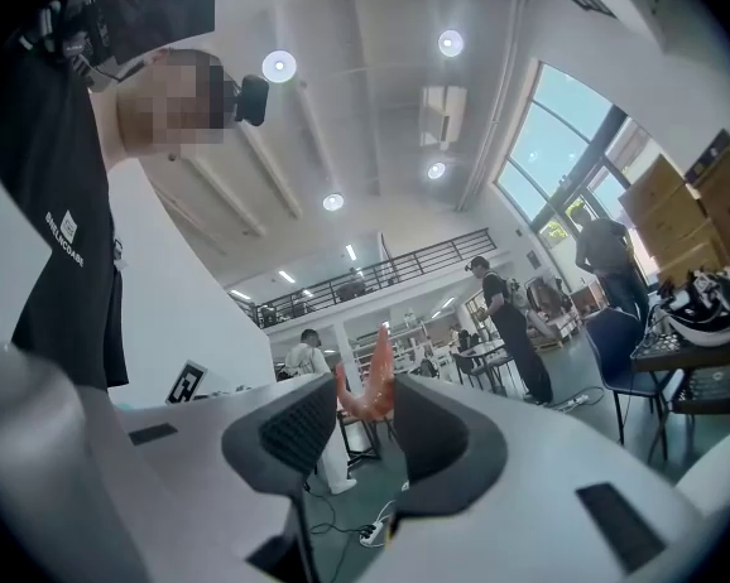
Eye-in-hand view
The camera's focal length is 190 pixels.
Operator: which one closer to camera, pixel 251,357 or pixel 368,447? Answer in a sentence.
Robot: Comparing how far pixel 251,357 and pixel 368,447 are from the camera, the nearer is pixel 368,447.
Operator: For this image, determine the depth of pixel 448,231. Answer in a sentence.
Robot: The estimated depth of pixel 448,231 from the camera is 5.63 meters.
Operator: please estimate depth for pixel 286,184
Tell me briefly.
Robot: The photo places pixel 286,184 at a depth of 4.77 meters.
Operator: What's the 3D distance pixel 438,255 to pixel 448,231? Tell me briefly.
Robot: The distance separating pixel 438,255 and pixel 448,231 is roughly 1.00 meters.
Operator: How far off is pixel 340,215 from whoever took this picture? Answer in a sentence.
Robot: Seen from the camera, pixel 340,215 lies at a depth of 6.03 meters.
Operator: Depth estimate for pixel 438,255, please. Tell me briefly.
Robot: The depth of pixel 438,255 is 5.41 meters.
Operator: how far pixel 244,230 from pixel 340,215
Answer in a sentence.
Robot: The segment joining pixel 244,230 and pixel 340,215 has a length of 3.38 meters.
